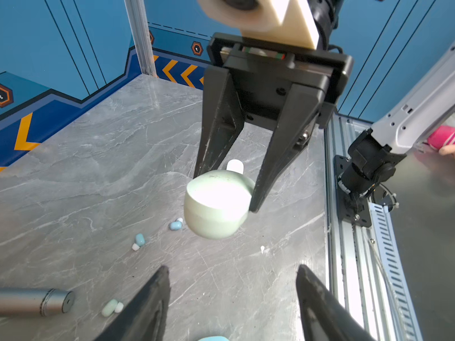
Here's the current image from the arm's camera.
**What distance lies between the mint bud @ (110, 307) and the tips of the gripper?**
29.8 centimeters

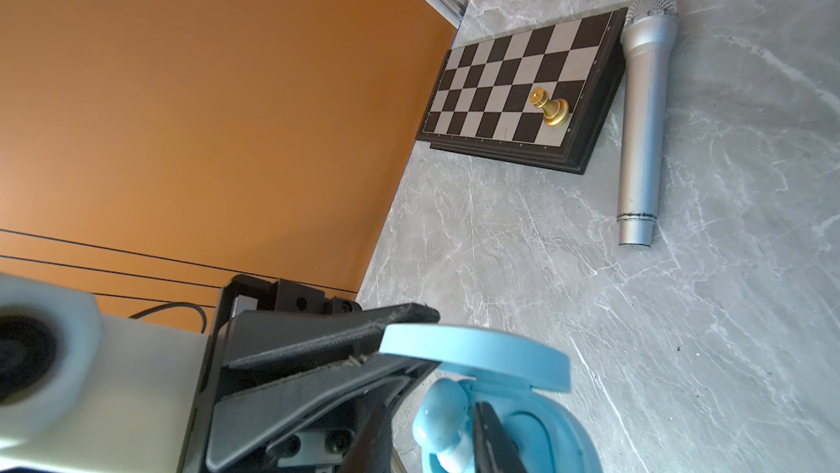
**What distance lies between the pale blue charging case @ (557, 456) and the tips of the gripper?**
3.5 centimeters

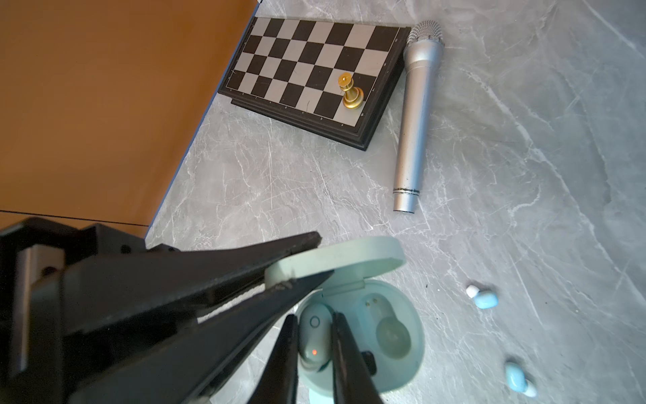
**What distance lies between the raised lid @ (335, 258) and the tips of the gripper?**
3.4 centimeters

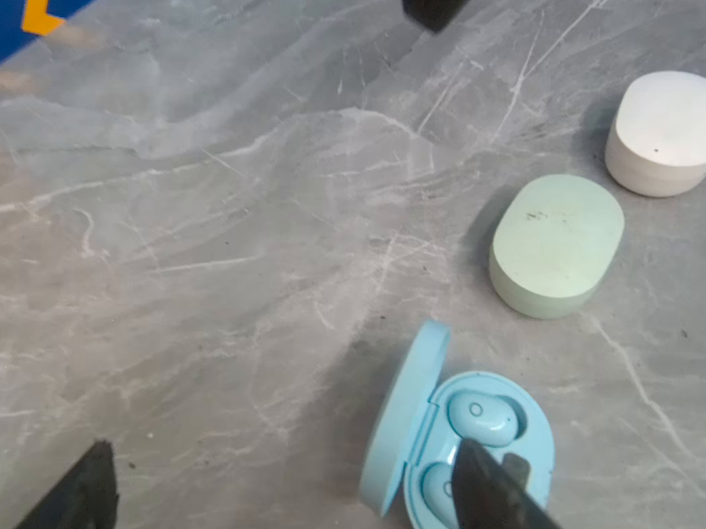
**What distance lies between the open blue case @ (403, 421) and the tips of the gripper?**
5.4 centimeters

